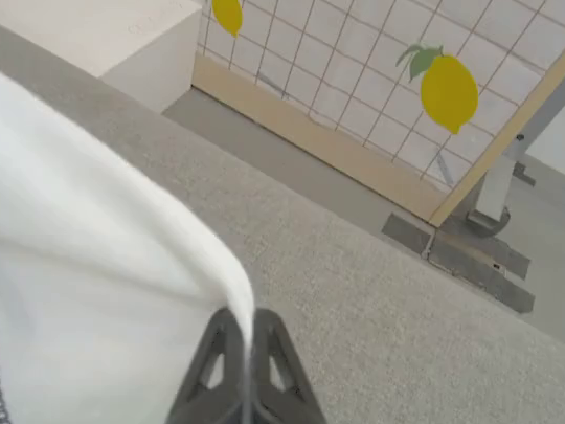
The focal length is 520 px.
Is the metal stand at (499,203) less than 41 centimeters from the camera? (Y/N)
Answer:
N.
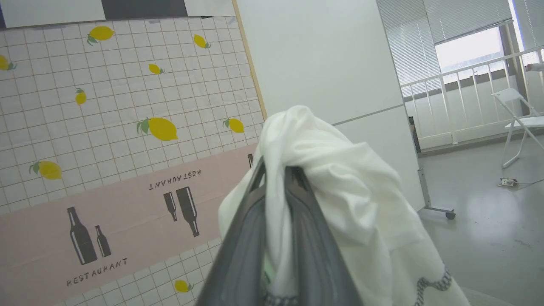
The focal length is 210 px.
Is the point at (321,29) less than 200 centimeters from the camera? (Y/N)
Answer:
Y.
